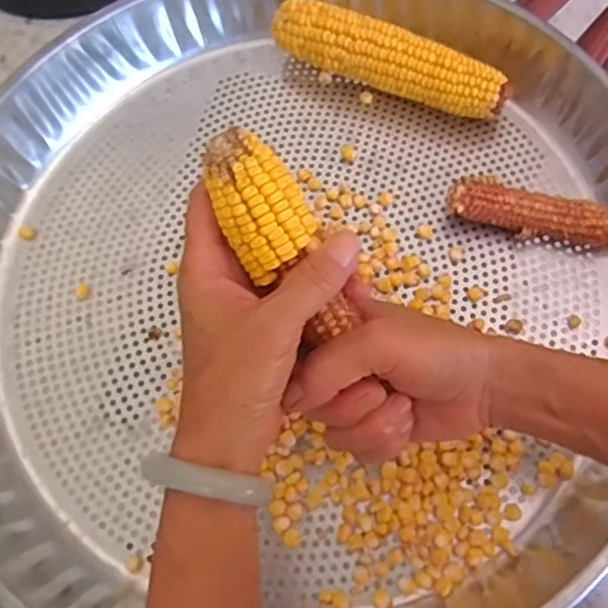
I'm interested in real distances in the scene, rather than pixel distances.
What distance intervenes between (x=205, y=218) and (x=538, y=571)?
0.267 metres

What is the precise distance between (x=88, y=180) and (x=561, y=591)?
16.91 inches

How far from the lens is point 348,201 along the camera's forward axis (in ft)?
1.541

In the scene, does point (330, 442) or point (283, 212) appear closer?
point (283, 212)

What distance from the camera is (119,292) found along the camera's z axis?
0.466 m

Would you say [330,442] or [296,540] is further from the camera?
[296,540]

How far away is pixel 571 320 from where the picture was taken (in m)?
0.420

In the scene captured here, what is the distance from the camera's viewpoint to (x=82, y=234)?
48.6 centimetres

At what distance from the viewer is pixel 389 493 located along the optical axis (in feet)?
1.290

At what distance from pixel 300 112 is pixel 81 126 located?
0.575 ft

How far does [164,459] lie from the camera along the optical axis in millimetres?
284

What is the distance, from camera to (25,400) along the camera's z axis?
443mm

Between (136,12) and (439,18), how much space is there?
241 millimetres

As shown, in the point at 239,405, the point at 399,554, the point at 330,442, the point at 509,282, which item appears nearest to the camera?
the point at 239,405

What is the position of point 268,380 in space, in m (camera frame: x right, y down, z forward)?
(-0.015, 0.033, 0.280)

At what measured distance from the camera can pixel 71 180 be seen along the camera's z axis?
50.5 centimetres

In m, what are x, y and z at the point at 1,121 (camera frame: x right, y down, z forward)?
(-0.217, -0.133, 0.468)

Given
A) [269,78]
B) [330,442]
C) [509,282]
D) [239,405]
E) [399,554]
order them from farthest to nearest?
1. [269,78]
2. [509,282]
3. [399,554]
4. [330,442]
5. [239,405]

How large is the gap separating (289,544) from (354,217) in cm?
22.7

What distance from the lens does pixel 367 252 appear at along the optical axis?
0.449 metres

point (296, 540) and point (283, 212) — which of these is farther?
point (296, 540)

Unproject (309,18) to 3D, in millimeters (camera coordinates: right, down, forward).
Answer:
(5, -223, 476)
